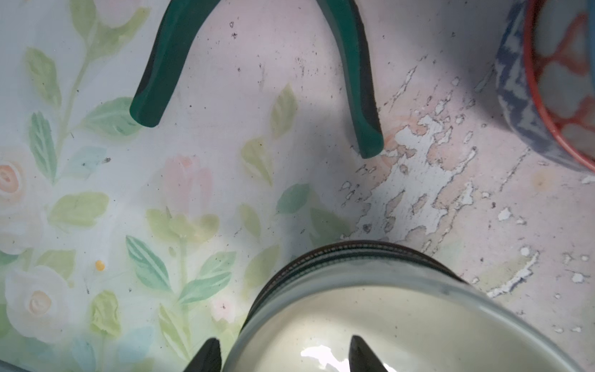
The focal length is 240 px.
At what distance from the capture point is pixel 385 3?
15.9 cm

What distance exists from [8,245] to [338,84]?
0.28 metres

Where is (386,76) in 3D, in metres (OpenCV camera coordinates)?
(0.054, -0.062, 0.160)

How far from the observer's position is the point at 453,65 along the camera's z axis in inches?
6.19

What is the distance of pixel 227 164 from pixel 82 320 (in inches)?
6.80

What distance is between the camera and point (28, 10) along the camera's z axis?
6.80 inches

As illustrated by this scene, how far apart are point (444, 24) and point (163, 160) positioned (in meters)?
0.20

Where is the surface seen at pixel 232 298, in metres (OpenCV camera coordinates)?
(-0.049, 0.078, 0.170)

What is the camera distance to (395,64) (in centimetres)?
15.9

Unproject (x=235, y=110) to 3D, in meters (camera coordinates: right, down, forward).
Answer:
(-0.043, -0.047, 0.166)

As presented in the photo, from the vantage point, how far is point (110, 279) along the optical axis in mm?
176

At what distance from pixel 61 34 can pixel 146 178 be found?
0.11m

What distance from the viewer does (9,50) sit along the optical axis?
174 mm

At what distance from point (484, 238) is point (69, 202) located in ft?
0.97

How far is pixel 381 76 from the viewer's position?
0.524 ft

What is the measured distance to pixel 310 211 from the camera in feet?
0.54

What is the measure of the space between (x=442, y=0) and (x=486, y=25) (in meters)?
0.03

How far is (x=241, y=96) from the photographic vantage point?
0.17 m
